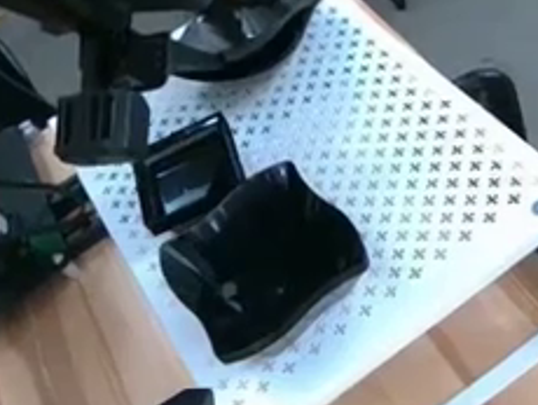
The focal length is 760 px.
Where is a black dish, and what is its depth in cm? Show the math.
Position in the image: (270, 251)
Opposite edges: (194, 313), (330, 206)
Apparent size = √((330 - 194)² + (313 - 206)²) = 173 px
True size ≈ 8.6 cm
Depth = focal length · true size / apparent size = 760 · 8.6 / 173 = 37.8 cm
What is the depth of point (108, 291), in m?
0.639
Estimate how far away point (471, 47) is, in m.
1.834
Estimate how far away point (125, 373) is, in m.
0.590
